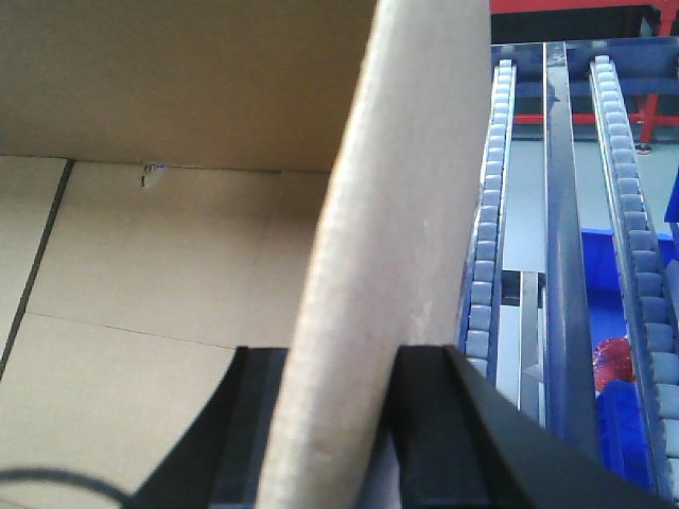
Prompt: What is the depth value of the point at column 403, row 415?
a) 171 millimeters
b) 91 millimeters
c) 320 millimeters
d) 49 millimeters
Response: b

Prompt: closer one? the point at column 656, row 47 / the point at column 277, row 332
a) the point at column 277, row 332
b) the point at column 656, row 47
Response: a

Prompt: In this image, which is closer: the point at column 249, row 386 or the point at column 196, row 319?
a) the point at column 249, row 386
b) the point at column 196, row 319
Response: a

